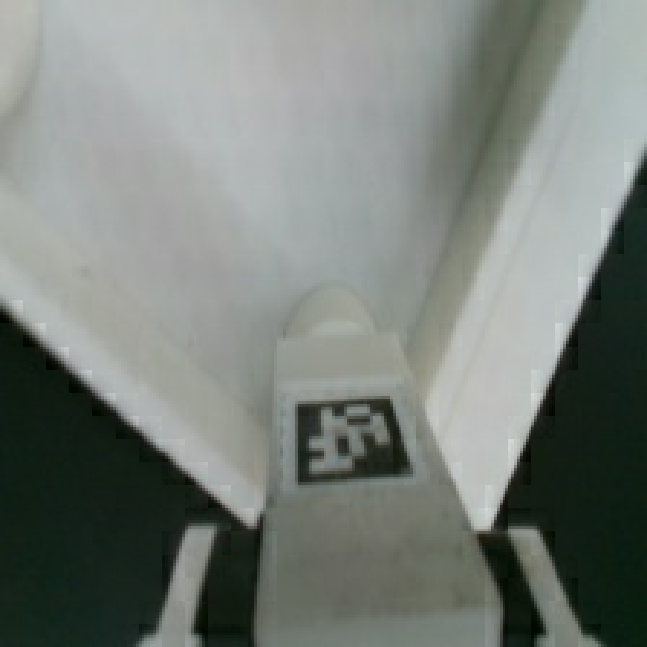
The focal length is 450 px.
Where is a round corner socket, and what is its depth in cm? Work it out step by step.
Location: (330, 310)
Edge pixels: (296, 311), (368, 311)
Apparent size = 368 - 296 = 72 px
True size: about 2.2 cm
Distance = focal length * true size / apparent size = 450 * 2.2 / 72 = 13.8 cm
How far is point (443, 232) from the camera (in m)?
0.14
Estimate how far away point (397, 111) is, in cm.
13.7
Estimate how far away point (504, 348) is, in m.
0.12
